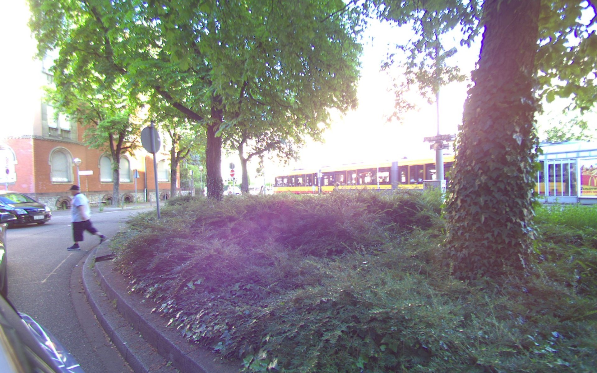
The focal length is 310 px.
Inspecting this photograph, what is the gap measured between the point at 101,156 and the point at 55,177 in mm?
4592

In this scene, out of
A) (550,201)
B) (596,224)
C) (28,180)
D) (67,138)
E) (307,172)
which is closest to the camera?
(550,201)

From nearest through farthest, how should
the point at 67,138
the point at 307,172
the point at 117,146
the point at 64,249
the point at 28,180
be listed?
the point at 64,249, the point at 28,180, the point at 67,138, the point at 117,146, the point at 307,172

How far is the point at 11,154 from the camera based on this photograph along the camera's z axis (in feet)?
71.3

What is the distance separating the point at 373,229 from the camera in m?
5.01

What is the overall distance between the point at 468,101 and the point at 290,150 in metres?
18.6

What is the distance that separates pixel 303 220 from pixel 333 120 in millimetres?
5606

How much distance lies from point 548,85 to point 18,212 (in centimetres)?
1743

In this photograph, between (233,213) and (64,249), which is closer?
(233,213)

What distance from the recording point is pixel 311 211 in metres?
5.28

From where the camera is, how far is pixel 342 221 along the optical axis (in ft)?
16.4

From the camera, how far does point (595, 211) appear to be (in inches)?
200

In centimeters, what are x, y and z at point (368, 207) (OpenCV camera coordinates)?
(128, 36, 535)

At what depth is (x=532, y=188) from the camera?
9.67ft

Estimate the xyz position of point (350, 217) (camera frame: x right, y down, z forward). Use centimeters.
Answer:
(94, 51, 515)

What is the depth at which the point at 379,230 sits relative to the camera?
4932mm

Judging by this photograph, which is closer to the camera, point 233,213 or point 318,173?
point 233,213

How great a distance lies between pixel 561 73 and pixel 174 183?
105 ft

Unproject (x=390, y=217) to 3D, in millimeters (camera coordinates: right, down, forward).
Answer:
(1888, 602, 6063)

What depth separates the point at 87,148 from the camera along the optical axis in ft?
87.3

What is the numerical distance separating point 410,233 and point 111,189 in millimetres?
30414

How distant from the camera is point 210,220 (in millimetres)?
5262
